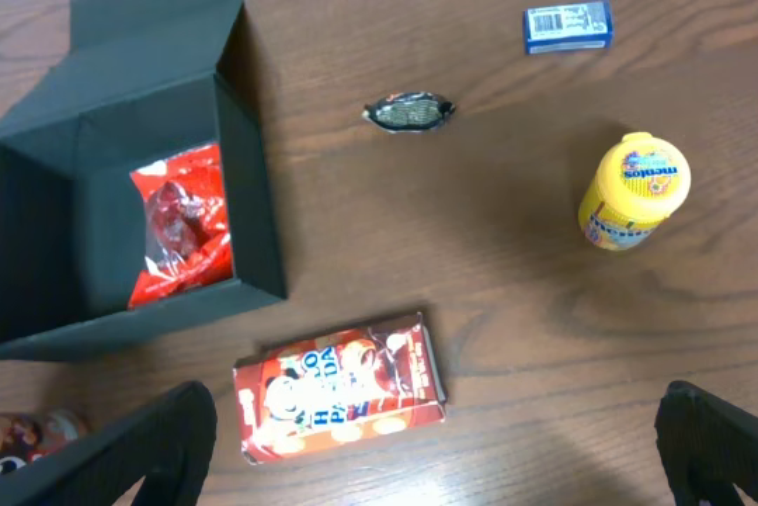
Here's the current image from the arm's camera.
How far ahead of your fingertips is the yellow bottle seen at (639, 189), counting only the way the gripper faces?
Answer:
Something like 20.5 centimetres.
Looking at the image, is the yellow bottle seen at (639, 189) situated on the gripper's left or right?
Answer:
The answer is right.
